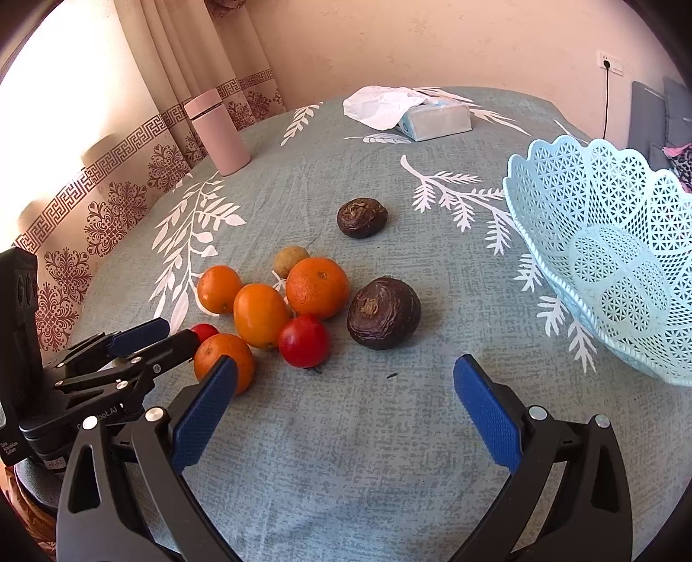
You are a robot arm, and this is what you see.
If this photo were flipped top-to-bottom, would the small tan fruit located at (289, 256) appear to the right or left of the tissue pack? left
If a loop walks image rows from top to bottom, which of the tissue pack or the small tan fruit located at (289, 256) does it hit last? the small tan fruit
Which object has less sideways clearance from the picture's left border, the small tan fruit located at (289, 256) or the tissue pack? the small tan fruit
